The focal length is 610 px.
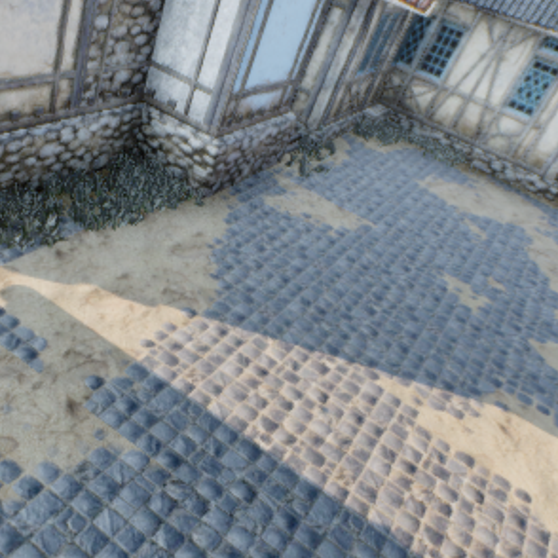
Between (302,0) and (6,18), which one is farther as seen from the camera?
(302,0)

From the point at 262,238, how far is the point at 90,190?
2990 mm

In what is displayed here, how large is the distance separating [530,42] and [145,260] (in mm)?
12769

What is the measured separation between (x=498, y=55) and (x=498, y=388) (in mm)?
11062

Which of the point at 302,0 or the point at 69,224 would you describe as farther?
the point at 302,0

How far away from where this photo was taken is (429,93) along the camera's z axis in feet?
60.5

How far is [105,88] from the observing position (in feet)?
32.3

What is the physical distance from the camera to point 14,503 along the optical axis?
4751 millimetres

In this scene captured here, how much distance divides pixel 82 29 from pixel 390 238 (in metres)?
6.70

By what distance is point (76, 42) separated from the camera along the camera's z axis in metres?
8.73

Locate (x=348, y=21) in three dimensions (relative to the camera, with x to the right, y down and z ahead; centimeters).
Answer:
(125, -530, 1403)

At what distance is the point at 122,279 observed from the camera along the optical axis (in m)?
8.07

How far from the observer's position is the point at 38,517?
4748 mm

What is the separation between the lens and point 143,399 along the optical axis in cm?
639

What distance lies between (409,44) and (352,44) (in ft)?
15.1

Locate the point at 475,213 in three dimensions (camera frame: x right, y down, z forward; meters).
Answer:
(4.22, -1.36, 15.22)

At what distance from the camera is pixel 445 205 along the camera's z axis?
49.1 feet

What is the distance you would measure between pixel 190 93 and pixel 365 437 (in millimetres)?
6451

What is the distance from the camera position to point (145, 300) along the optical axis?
310 inches

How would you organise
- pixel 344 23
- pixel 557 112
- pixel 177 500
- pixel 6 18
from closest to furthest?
pixel 177 500 < pixel 6 18 < pixel 344 23 < pixel 557 112

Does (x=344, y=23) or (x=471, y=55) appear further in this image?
(x=471, y=55)

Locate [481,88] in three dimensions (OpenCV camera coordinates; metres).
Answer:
(4.96, -4.82, 17.93)

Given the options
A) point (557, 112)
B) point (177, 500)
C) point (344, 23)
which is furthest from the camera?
point (557, 112)
